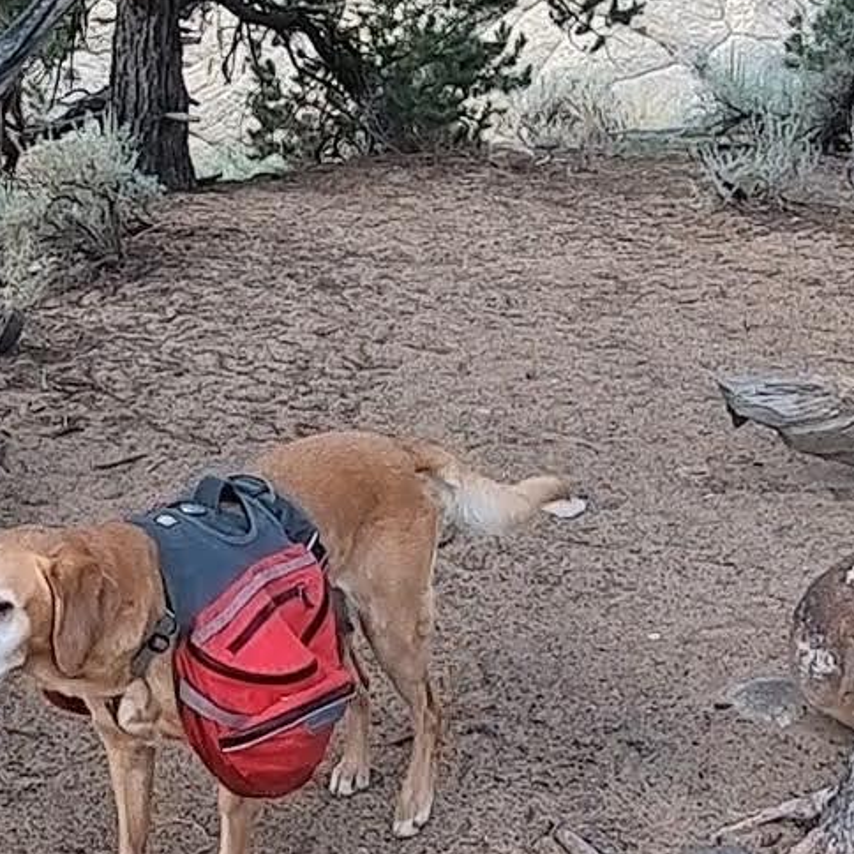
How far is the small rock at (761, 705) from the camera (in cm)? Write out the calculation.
Edge pixels: (722, 696), (807, 712)
Real size: about 23.5 cm
Apparent size = sqrt((807 - 722)^2 + (712 - 696)^2) = 86 px
Focal length: about 1890 px
Depth = focal length * real size / apparent size = 1890 * 23.5 / 86 = 516.5 cm
